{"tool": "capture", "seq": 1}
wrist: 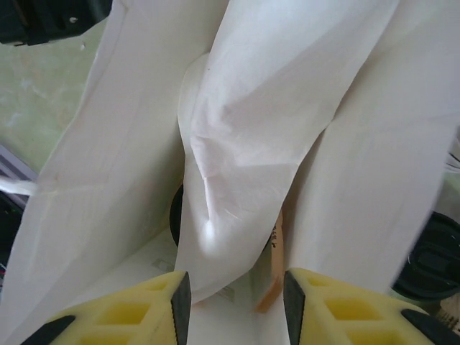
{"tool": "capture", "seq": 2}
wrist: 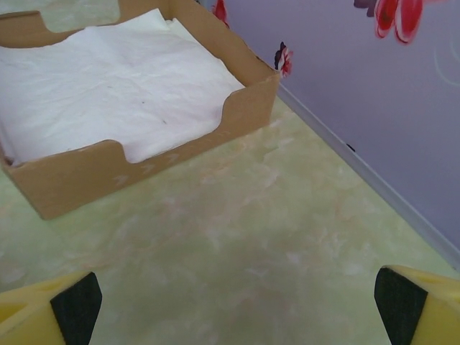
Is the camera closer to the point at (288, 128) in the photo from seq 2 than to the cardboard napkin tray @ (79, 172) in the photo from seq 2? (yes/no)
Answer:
no
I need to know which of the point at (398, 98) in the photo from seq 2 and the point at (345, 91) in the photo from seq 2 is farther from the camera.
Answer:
the point at (345, 91) in the photo from seq 2
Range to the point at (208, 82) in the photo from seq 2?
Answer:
272 mm
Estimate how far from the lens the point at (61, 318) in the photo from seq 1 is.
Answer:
63 mm
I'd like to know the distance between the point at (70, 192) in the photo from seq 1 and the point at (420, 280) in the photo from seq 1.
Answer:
302 mm
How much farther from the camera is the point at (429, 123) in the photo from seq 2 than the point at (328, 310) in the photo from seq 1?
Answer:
186 mm
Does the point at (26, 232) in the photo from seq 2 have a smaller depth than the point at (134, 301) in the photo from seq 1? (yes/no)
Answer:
no
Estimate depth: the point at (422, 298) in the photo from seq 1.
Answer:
264 mm
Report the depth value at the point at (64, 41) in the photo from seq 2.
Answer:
289 mm
